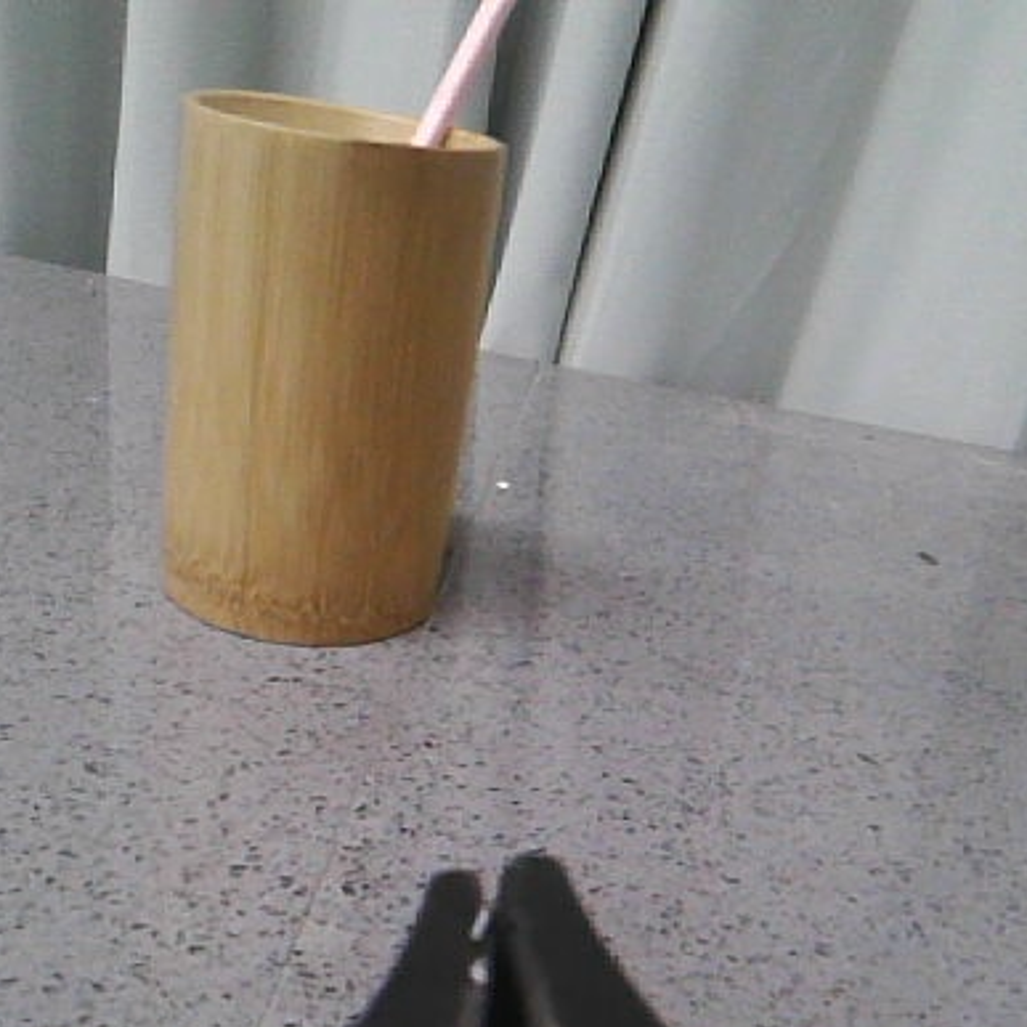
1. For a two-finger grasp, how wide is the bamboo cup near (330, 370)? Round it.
Approximately 0.08 meters.
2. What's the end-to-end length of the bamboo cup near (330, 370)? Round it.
Looks like 0.15 meters.
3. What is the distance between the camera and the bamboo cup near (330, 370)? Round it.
I'd estimate 0.31 meters.
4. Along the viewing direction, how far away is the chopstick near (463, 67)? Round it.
0.35 meters.
